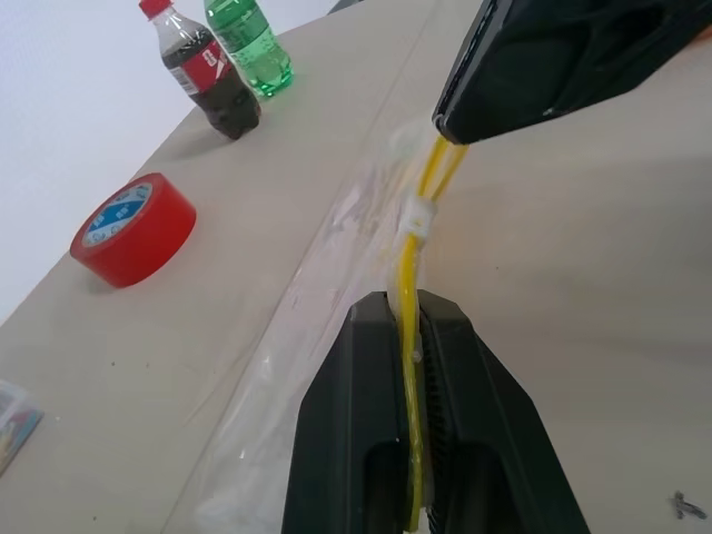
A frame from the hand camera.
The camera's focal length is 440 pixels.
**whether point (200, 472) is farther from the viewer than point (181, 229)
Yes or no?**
No

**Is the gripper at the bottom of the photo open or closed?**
It is closed, pinching a yellow strand.

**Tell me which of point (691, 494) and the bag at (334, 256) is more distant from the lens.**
The bag at (334, 256)

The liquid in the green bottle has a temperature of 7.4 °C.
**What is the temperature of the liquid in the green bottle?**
7.4 °C

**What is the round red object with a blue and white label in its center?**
It is a roll of red tape.

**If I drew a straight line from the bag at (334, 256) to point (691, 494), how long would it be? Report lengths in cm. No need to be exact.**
~19 centimeters

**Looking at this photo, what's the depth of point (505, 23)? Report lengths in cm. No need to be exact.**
~6 centimeters

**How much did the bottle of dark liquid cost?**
Can't tell from the photo.

